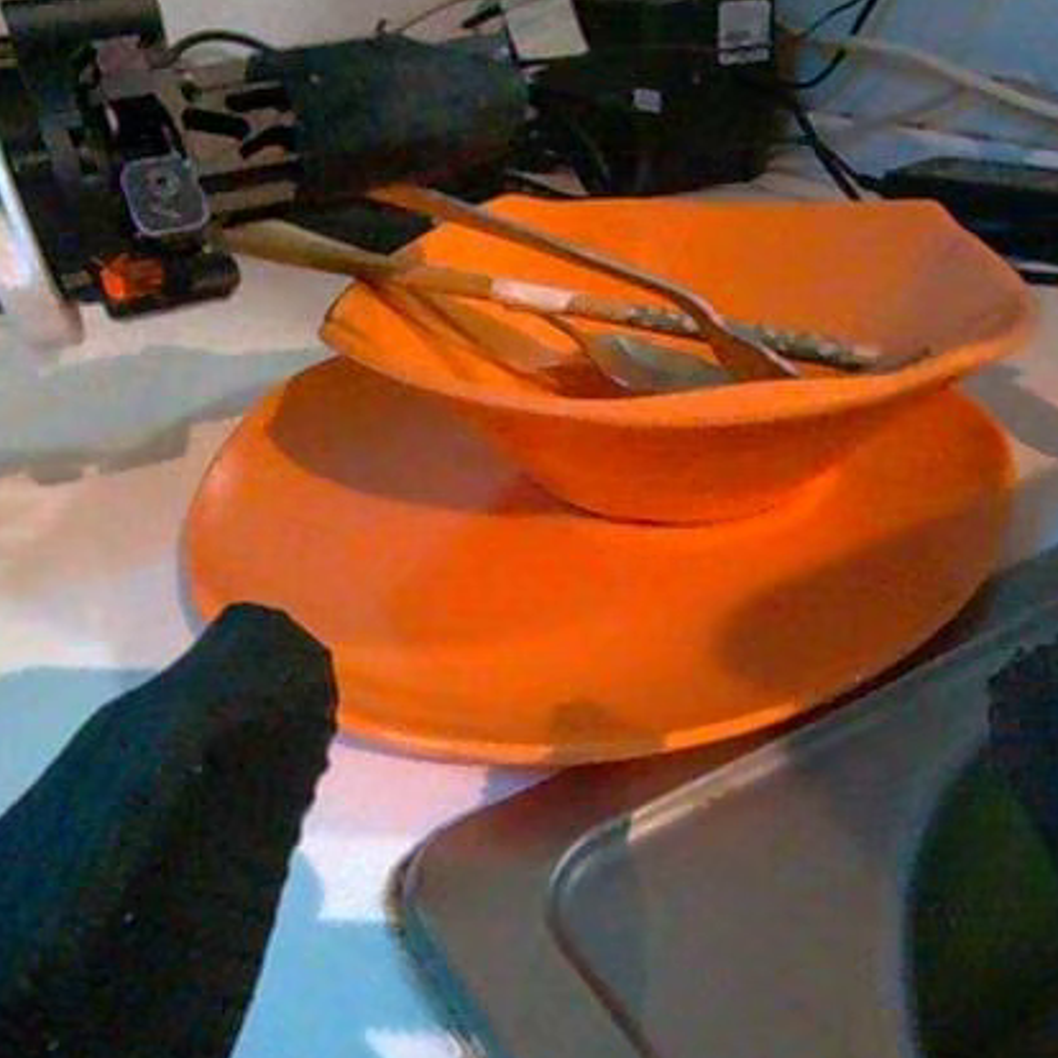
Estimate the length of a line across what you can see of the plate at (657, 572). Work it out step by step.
Real size ≈ 19.4 cm
Endpoints: (184, 549), (975, 588)
Size in the image = √((975 - 184)² + (588 - 549)²) = 792 px
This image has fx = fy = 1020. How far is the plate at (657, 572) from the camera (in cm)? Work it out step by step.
Depth = focal length · real size / size in the image = 1020 · 19.4 / 792 = 25.0 cm
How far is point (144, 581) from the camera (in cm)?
27.9
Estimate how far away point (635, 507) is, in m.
0.269
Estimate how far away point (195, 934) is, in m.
0.072
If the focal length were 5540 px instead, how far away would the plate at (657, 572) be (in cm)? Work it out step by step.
Depth = focal length · real size / size in the image = 5540 · 19.4 / 792 = 135.7 cm
